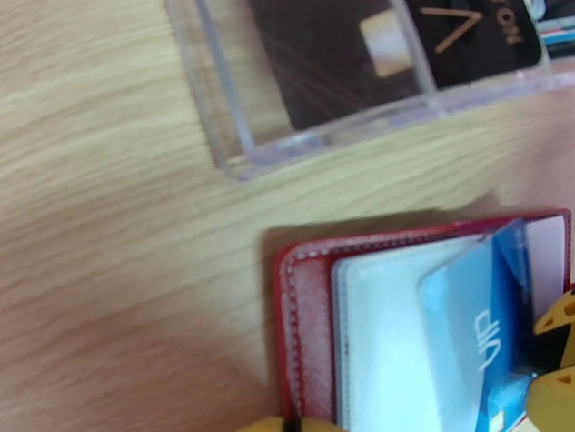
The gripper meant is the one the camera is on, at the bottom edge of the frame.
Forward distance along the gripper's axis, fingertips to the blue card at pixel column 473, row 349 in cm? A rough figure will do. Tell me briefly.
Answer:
Still 2 centimeters.
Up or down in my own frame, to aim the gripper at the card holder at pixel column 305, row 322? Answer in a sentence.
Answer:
Go up.
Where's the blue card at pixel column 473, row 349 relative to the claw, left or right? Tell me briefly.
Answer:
My answer: right.
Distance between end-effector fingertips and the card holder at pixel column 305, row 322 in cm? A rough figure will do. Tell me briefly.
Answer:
3 centimeters in a straight line.
